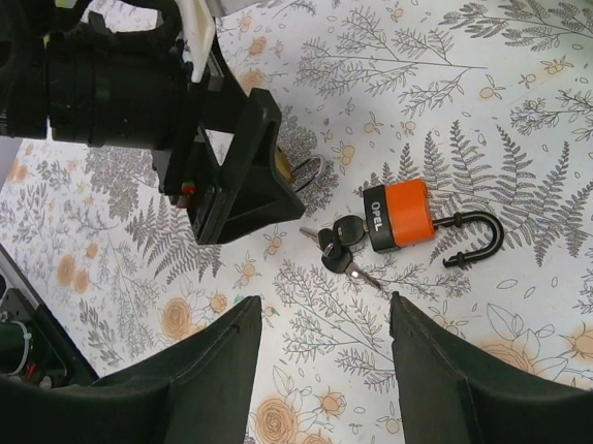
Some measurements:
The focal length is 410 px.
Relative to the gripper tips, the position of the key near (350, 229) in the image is higher.
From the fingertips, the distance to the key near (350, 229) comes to 0.149 m.
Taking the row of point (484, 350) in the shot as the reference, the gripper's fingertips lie above it.
